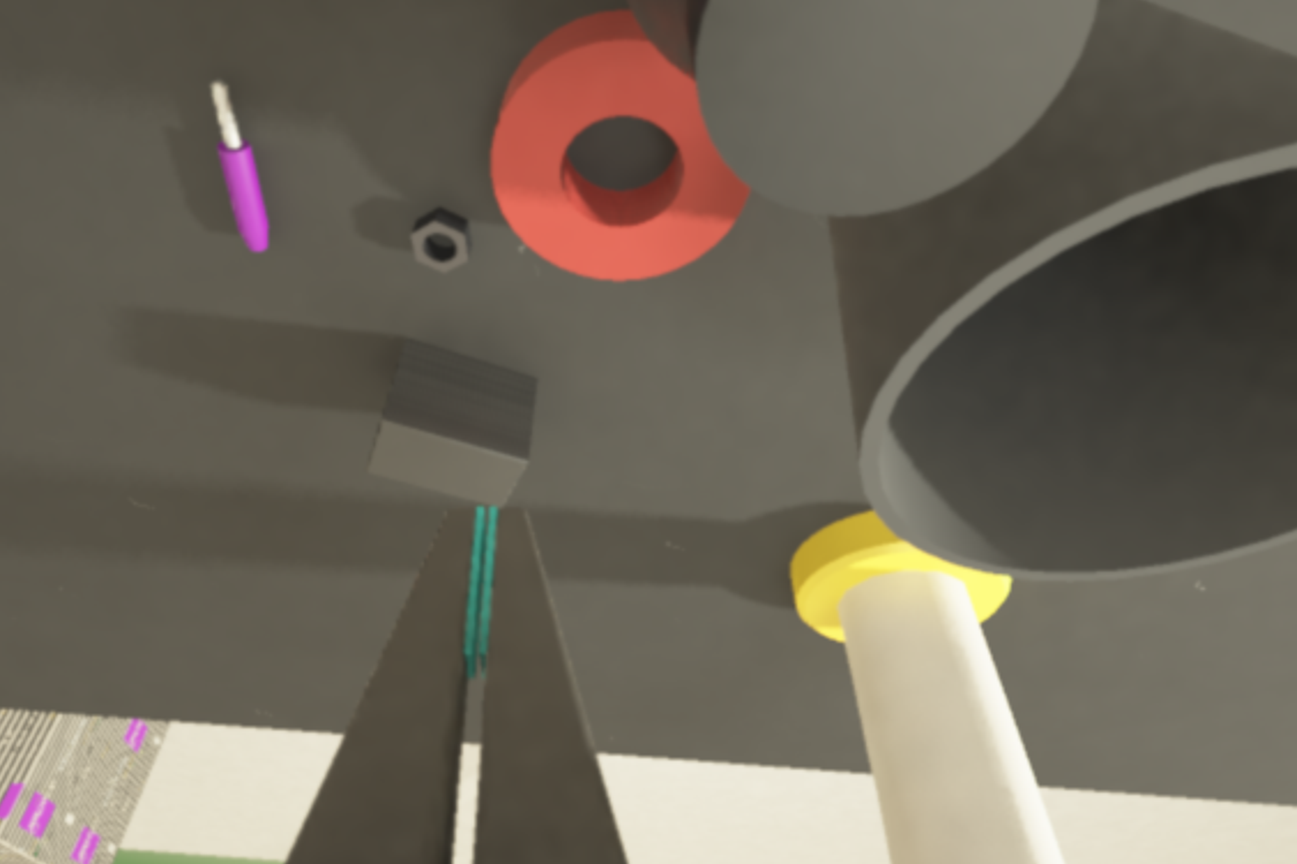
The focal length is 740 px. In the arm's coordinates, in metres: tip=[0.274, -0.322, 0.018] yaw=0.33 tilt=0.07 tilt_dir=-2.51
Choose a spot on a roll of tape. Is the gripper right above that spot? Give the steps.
Roll of tape: pixel (586, 213)
Where the gripper would land: (538, 181)
Gap right in the picture: about 0.012 m
Gap up in the picture: about -0.011 m
Picture right, in the arm's axes = (cos(yaw), sin(yaw)) = (cos(0.33), sin(0.33)) = (0.946, 0.324)
Picture up, in the arm's axes = (-sin(yaw), cos(yaw)) = (-0.324, 0.946)
Move = gap right * picture right + gap up * picture up = 0.012 * (0.946, 0.324) + (-0.011) * (-0.324, 0.946) = (0.015, -0.007) m
Goal = tip + move = (0.274, -0.322) + (0.015, -0.007) = (0.289, -0.329) m
Length of the move = sqrt(0.015^2 + (-0.007)^2) = 0.017 m
Lined up (within 0.02 m)? 0.017 < 0.02, so yes
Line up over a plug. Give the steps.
Plug: pixel (240, 173)
Where the gripper would land: (538, 181)
Gap right in the picture: about -0.086 m
Gap up in the picture: about -0.008 m
Picture right, in the arm's axes = (cos(yaw), sin(yaw)) = (cos(0.33), sin(0.33)) = (0.946, 0.324)
Picture up, in the arm's axes = (-sin(yaw), cos(yaw)) = (-0.324, 0.946)
Move = gap right * picture right + gap up * picture up = -0.086 * (0.946, 0.324) + (-0.008) * (-0.324, 0.946) = (-0.079, -0.035) m
Goal = tip + move = (0.274, -0.322) + (-0.079, -0.035) = (0.195, -0.357) m
Length of the move = sqrt((-0.079)^2 + (-0.035)^2) = 0.086 m
Lined up before moving (within 0.02 m)? 0.086 >= 0.02, so no
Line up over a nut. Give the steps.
Nut: pixel (434, 249)
Where the gripper would land: (538, 181)
Gap right in the picture: about -0.035 m
Gap up in the picture: about -0.034 m
Picture right, in the arm's axes = (cos(yaw), sin(yaw)) = (cos(0.33), sin(0.33)) = (0.946, 0.324)
Picture up, in the arm's axes = (-sin(yaw), cos(yaw)) = (-0.324, 0.946)
Move = gap right * picture right + gap up * picture up = -0.035 * (0.946, 0.324) + (-0.034) * (-0.324, 0.946) = (-0.022, -0.044) m
Goal = tip + move = (0.274, -0.322) + (-0.022, -0.044) = (0.252, -0.366) m
Length of the move = sqrt((-0.022)^2 + (-0.044)^2) = 0.049 m
Lined up before moving (within 0.02 m)? 0.049 >= 0.02, so no
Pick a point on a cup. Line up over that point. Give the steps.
Cup: pixel (1109, 339)
Where the gripper would land: (538, 181)
Gap right in the picture: about 0.128 m
Gap up in the picture: about -0.006 m
Picture right, in the arm's axes = (cos(yaw), sin(yaw)) = (cos(0.33), sin(0.33)) = (0.946, 0.324)
Picture up, in the arm's axes = (-sin(yaw), cos(yaw)) = (-0.324, 0.946)
Move = gap right * picture right + gap up * picture up = 0.128 * (0.946, 0.324) + (-0.006) * (-0.324, 0.946) = (0.123, 0.036) m
Goal = tip + move = (0.274, -0.322) + (0.123, 0.036) = (0.397, -0.286) m
Length of the move = sqrt(0.123^2 + 0.036^2) = 0.128 m
Lined up before moving (within 0.02 m)? 0.128 >= 0.02, so no
